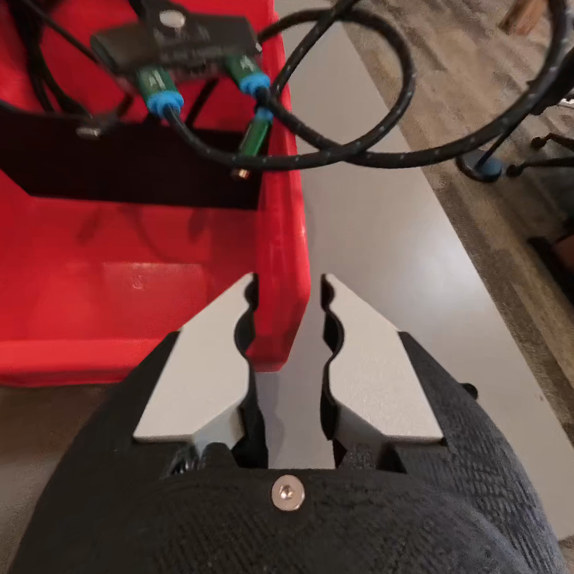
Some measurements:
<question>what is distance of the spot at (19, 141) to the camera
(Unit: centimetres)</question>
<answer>It's about 18.4 centimetres away.</answer>
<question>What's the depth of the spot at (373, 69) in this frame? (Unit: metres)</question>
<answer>Roughly 1.902 metres.</answer>
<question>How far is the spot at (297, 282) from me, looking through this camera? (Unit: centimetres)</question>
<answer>Approximately 11.7 centimetres.</answer>
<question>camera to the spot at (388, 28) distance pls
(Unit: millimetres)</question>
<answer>About 151 millimetres.</answer>
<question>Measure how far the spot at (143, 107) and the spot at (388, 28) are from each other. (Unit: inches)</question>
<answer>Approximately 8.7 inches.</answer>
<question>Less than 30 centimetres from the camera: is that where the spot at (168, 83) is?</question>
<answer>Yes</answer>
